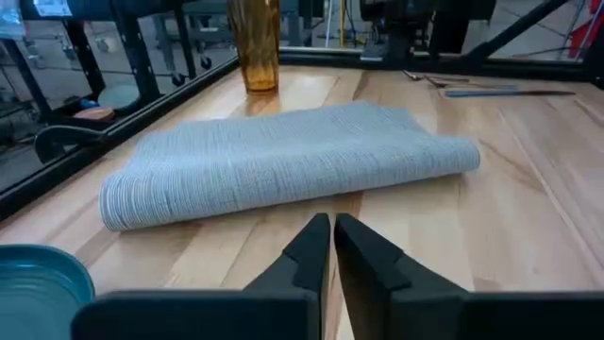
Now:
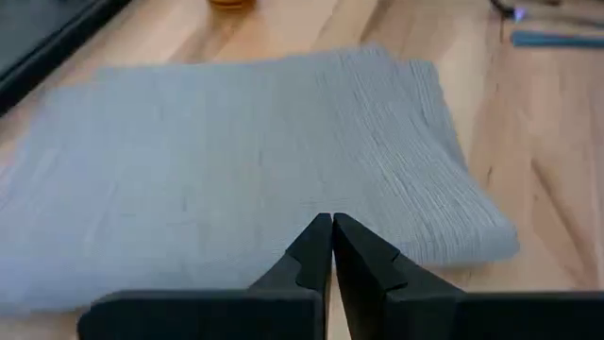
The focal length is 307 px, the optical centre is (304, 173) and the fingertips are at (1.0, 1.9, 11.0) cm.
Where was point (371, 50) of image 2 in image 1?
[360, 103]
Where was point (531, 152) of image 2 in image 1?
[477, 136]
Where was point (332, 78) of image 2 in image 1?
[339, 114]
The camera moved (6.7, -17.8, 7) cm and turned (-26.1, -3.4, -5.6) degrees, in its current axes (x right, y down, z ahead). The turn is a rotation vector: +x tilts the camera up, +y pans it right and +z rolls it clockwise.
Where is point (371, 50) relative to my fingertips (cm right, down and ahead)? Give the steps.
Match in image 1: (360, 103)
Lens distortion: small
With the camera's turn undone = (360, 103) rotated by (26.1, 3.4, 5.6) degrees = (412, -68)
Disparity in y = -68 - 50 = -118 px
Pixels from centre = -68 - 173 = -241 px
Depth = (focal length · move down - pixels from centre · move ahead) / disparity = (307 · (-17.8) - (-241) · 7) / (-118) = (-5464.6 - (-1687)) / (-118) = -3777.6 / (-118) = 32.0 cm
Right of the camera = (x - centre x) · depth / focal length = (371 - 304) · 32.0 / 307 = 7.0 cm
Down from the camera = (y - centre y) · depth / focal length = (50 - 173) · 32.0 / 307 = -12.8 cm
Offset = (right, down, depth) - fingertips = (7.0, -12.8, 32.0) - (1.0, 1.9, 11.0) = (6.0, -14.7, 21.0) cm
If I closed now, would that point be between the fingertips? no
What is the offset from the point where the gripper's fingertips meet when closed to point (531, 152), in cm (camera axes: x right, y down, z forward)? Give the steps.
Match in image 1: (477, 136)
Lens distortion: small
With the camera's turn undone = (477, 136) rotated by (26.1, 3.4, 5.6) degrees = (546, -7)
Disparity in y = -7 - 152 = -159 px
Pixels from centre = -7 - 173 = -180 px
Depth = (focal length · move down - pixels from centre · move ahead) / disparity = (307 · (-17.8) - (-180) · 7) / (-159) = (-5464.6 - (-1260)) / (-159) = -4204.6 / (-159) = 26.4 cm
Right of the camera ≈ 19.8 cm
Down from the camera ≈ -1.8 cm
Offset = (right, down, depth) - fingertips = (19.8, -1.8, 26.4) - (1.0, 1.9, 11.0) = (18.8, -3.7, 15.4) cm
If I closed now, would that point be between the fingertips? no
